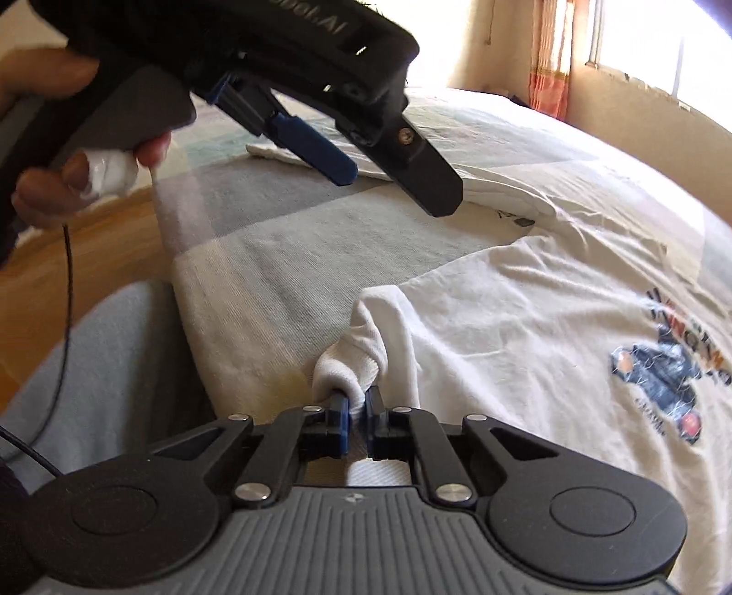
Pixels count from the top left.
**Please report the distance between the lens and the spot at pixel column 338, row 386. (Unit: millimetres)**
Approx. 121 mm.

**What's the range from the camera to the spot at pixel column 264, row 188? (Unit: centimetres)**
Approx. 37.2 cm.

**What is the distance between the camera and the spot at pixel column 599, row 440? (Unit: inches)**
Approx. 6.1 in.

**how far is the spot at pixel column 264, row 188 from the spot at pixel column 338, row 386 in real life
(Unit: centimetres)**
Approx. 32.1 cm.

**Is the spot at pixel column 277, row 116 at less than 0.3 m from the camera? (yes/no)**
Yes.

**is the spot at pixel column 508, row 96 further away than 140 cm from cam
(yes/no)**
Yes.

